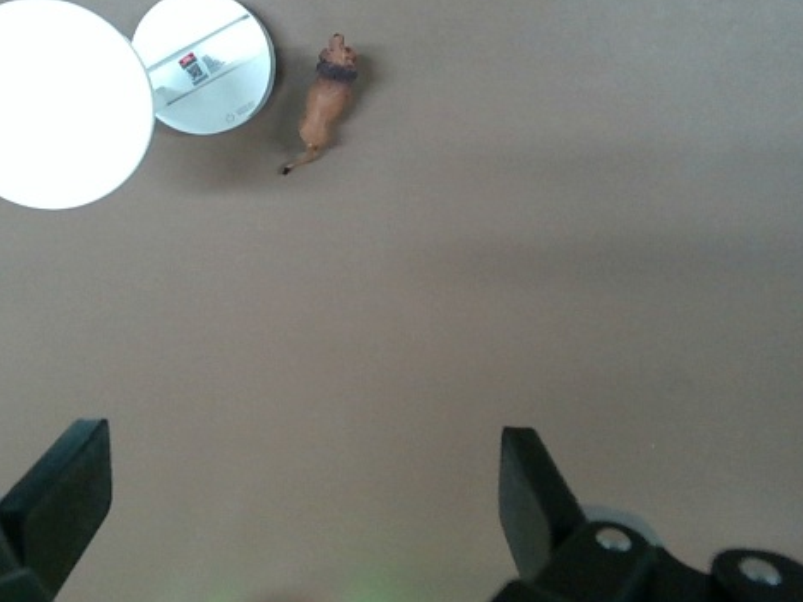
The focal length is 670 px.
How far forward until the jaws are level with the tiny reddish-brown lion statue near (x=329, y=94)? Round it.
~15in
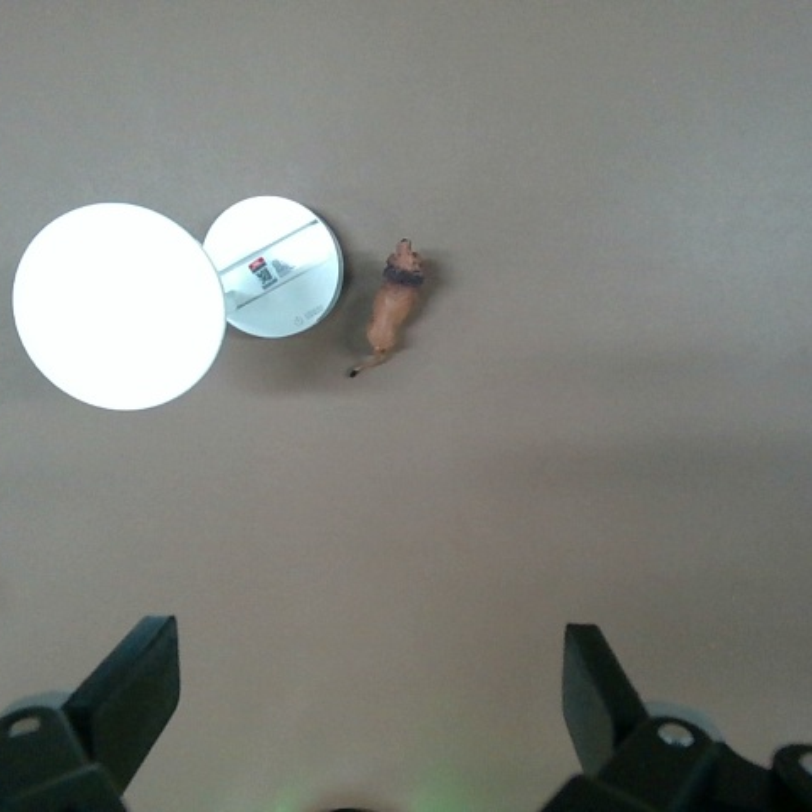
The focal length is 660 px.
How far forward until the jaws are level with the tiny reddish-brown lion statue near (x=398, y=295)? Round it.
~15in
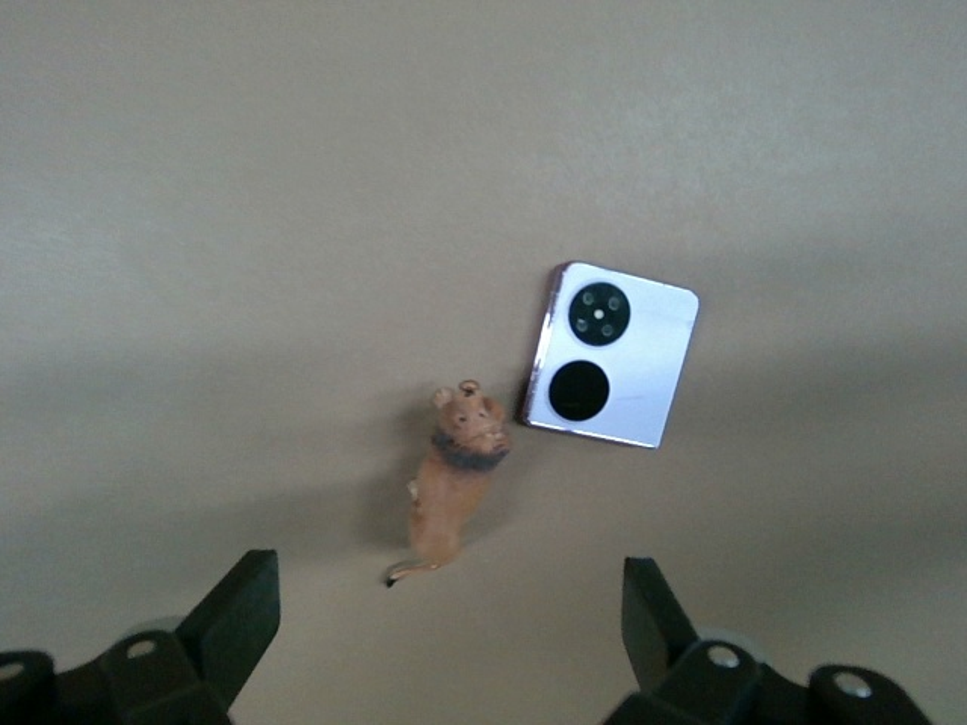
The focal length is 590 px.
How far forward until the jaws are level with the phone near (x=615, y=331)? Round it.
~5in
